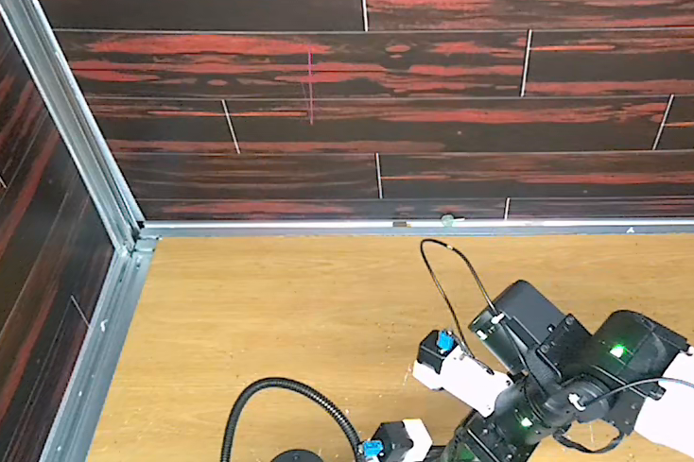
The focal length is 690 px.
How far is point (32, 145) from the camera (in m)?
0.985
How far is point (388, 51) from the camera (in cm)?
97.9
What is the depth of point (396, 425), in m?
0.661
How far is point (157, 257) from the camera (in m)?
1.203
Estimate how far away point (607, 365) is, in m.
0.505
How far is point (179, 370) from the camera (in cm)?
104.1
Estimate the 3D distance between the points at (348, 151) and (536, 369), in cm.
67.9
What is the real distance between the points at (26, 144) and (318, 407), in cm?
64.7
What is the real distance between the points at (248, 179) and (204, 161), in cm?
7.5
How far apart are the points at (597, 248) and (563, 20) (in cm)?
41.3
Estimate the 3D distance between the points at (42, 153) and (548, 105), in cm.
75.1
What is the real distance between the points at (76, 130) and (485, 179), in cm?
64.8
